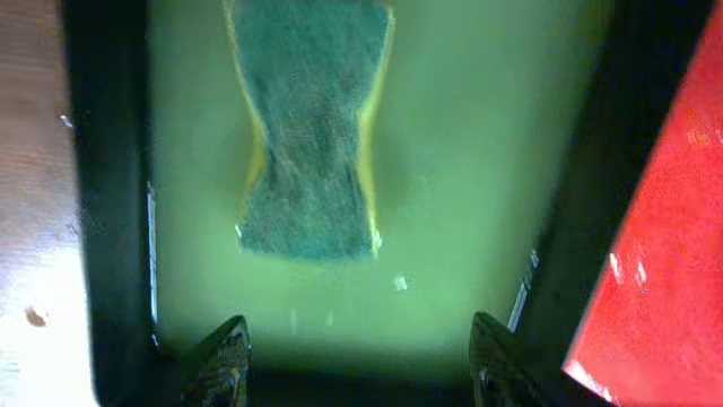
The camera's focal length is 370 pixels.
Estimate the camera's range to the green sponge at (313, 126). Roughly is fine. Don't use digits.

Five inches.

Estimate the camera's range to pixel (517, 319). Roughly is fine. Don't use digits.

Seven inches.

Estimate the camera's range to pixel (478, 66). Roughly is fine. Don't use digits.

Six inches.

